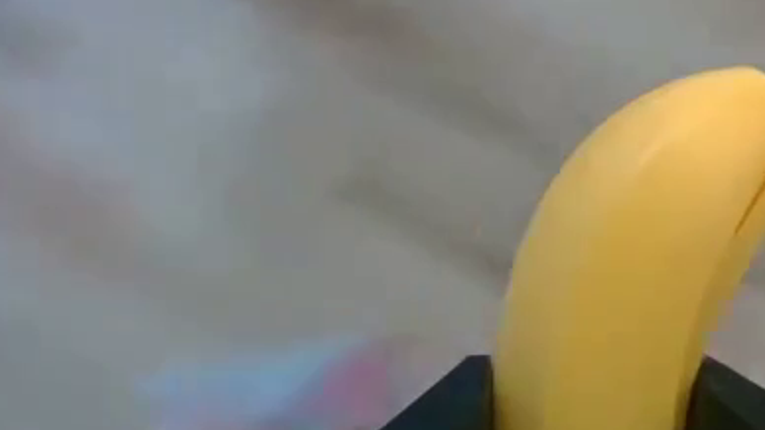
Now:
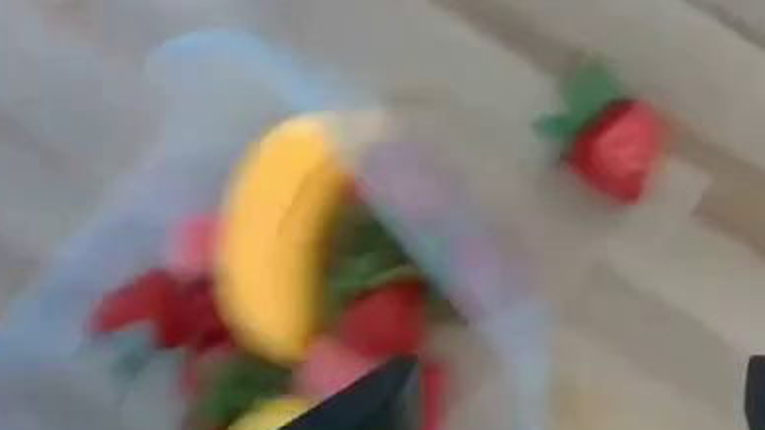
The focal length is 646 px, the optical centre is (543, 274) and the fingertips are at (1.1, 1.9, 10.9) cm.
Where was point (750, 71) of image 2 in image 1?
[756, 311]
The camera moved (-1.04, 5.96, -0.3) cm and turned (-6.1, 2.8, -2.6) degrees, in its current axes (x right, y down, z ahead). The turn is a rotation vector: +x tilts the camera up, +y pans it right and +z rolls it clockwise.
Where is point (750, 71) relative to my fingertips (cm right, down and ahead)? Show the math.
In image 1: (756, 311)
Lens distortion: small
Without the rotation = (756, 311) rotated by (6.1, -2.8, 2.6) degrees = (721, 251)
Disparity in y = 251 - 71 = 180 px
Pixels from centre = 251 - 274 = -23 px
Depth = (focal length × move down - pixels from centre × move ahead) / disparity = (646 × 5.96 - (-23) × (-0.3)) / 180 = (3850.16 - 6.9) / 180 = 3843.26 / 180 = 21.4 cm
Right of the camera = (x - centre x) × depth / focal length = (750 - 543) × 21.4 / 646 = 6.9 cm
Down from the camera = (y - centre y) × depth / focal length = (71 - 274) × 21.4 / 646 = -6.7 cm
Offset = (right, down, depth) - fingertips = (6.9, -6.7, 21.4) - (1.1, 1.9, 10.9) = (5.8, -8.6, 10.5) cm
Between the fingers? no
